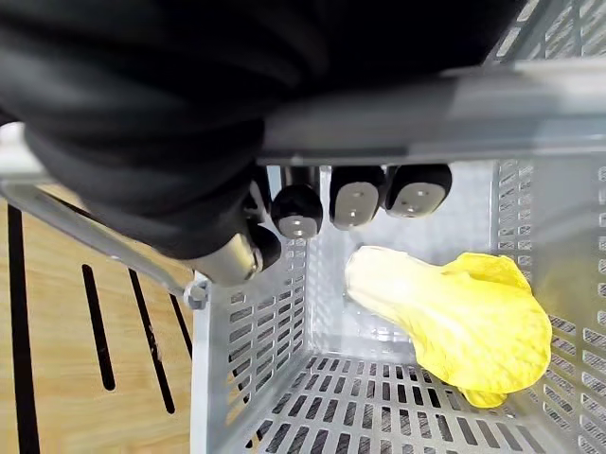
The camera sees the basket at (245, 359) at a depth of 239 millimetres.
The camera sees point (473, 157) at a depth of 61 millimetres.
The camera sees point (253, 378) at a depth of 248 millimetres.
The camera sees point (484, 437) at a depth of 213 millimetres.
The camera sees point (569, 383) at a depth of 193 millimetres.
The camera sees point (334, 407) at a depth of 257 millimetres.
